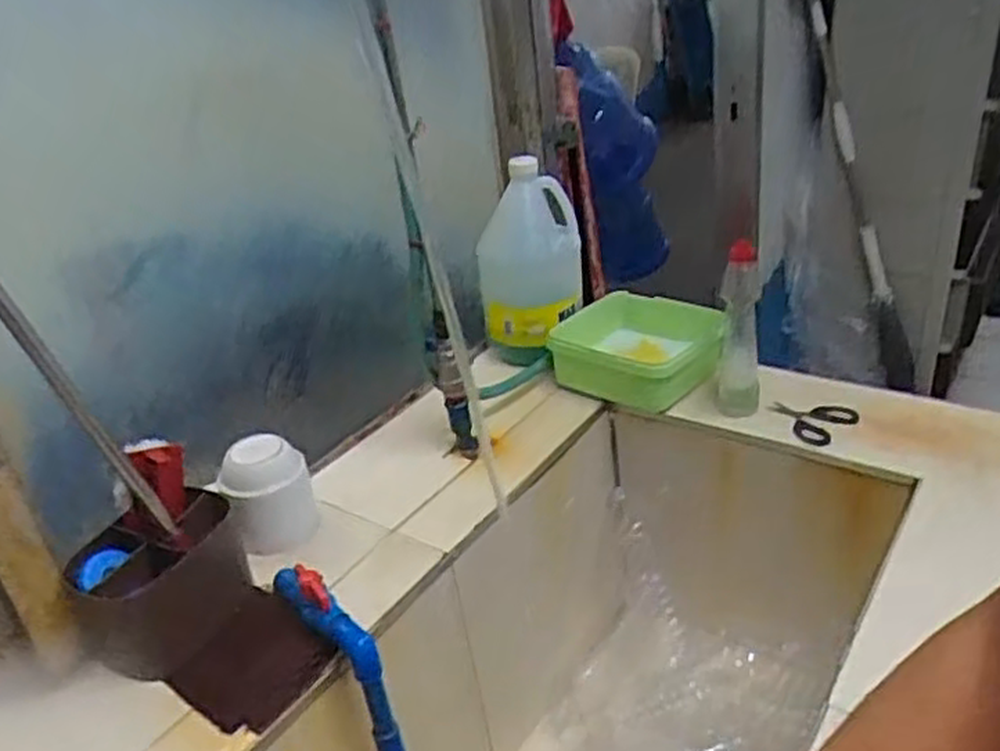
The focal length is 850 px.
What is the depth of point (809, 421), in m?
1.05
